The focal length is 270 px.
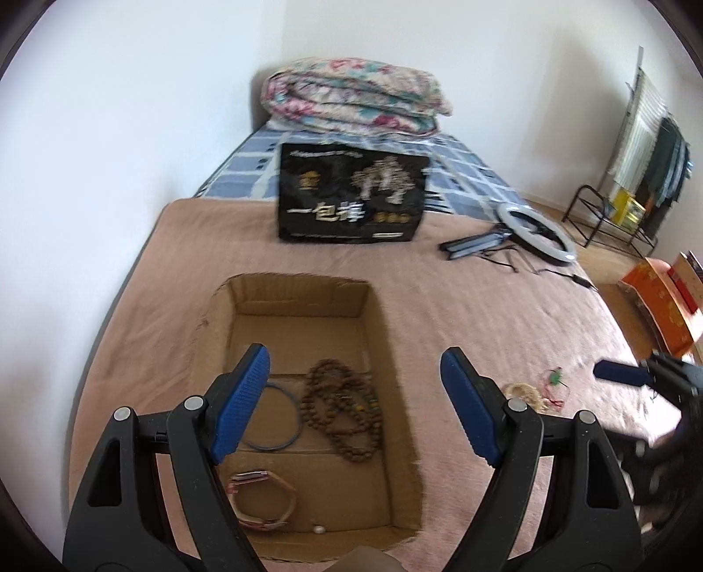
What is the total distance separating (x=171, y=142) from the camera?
38.3cm

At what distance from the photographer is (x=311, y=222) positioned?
0.391 metres

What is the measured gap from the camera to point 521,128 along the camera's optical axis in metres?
1.313

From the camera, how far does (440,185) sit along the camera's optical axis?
0.708m

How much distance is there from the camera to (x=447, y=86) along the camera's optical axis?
1168 millimetres

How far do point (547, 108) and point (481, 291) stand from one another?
5.786 ft

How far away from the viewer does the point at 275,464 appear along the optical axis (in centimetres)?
18.9

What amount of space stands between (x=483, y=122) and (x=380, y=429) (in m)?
1.720

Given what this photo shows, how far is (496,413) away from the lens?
0.218ft

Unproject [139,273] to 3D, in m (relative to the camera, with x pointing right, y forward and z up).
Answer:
(-0.317, 0.310, 0.007)

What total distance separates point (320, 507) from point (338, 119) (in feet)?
3.500

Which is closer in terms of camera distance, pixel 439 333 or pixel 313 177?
pixel 439 333

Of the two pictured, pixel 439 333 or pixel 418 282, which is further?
pixel 418 282

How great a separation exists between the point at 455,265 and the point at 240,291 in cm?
33.6

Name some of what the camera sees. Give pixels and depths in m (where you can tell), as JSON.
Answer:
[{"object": "brown bead string", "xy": [343, 409]}, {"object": "black printed bag", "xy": [351, 198], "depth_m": 0.385}, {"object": "blue bangle", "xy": [281, 418]}, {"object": "small pearl", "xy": [318, 529]}, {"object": "open cardboard box", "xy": [395, 422], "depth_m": 0.202}, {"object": "green pendant", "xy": [555, 379], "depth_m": 0.285}]

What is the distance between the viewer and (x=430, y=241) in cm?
47.1

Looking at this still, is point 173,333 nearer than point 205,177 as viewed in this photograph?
Yes

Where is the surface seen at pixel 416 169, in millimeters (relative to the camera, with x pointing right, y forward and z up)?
(97, 383, 165)
